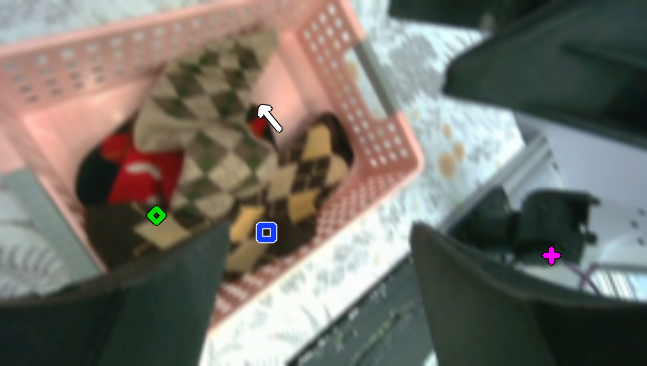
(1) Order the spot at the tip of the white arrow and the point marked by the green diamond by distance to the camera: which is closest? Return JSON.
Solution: {"answer": "point marked by the green diamond"}
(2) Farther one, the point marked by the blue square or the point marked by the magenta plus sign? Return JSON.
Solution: {"answer": "point marked by the magenta plus sign"}
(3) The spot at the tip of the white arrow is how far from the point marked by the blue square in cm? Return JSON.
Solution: {"answer_cm": 12.0}
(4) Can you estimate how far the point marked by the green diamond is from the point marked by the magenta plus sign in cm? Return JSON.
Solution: {"answer_cm": 41.0}
